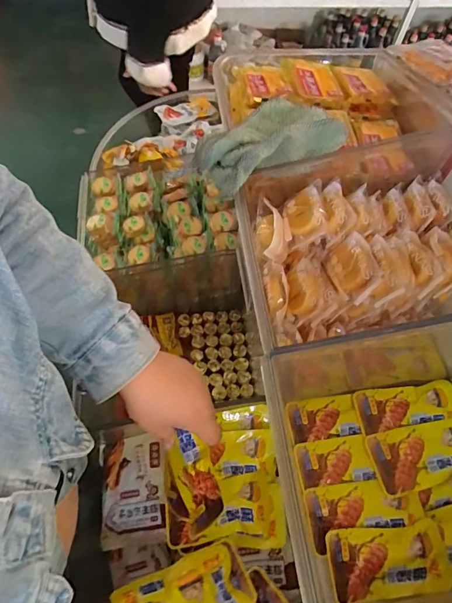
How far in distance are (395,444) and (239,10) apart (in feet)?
6.664

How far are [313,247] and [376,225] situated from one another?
0.081m

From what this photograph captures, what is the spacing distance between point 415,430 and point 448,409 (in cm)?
5.6

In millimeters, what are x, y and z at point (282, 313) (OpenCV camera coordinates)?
(72, 15, 512)

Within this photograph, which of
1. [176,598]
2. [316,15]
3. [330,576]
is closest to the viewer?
[176,598]

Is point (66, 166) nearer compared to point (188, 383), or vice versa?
point (188, 383)

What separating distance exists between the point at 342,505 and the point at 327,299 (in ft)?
0.822

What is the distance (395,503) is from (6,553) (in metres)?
0.426

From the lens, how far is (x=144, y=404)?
394 millimetres

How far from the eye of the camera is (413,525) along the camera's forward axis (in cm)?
47.3

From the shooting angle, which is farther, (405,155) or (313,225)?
(405,155)

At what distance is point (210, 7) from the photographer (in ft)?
3.863

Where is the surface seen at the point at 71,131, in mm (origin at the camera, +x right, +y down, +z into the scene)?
(-820, -901, 2158)

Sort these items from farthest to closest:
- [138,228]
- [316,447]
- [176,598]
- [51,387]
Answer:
1. [138,228]
2. [316,447]
3. [176,598]
4. [51,387]

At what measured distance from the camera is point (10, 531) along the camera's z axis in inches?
9.21

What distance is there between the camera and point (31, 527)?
0.248 meters

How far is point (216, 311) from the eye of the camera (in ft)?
2.726

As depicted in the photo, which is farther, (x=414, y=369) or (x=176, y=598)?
(x=414, y=369)

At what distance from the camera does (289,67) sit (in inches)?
26.39

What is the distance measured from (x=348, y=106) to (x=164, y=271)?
0.396 m

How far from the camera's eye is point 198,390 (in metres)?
0.415

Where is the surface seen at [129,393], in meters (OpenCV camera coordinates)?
(-0.092, 0.088, 0.389)

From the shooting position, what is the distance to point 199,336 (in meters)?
0.783
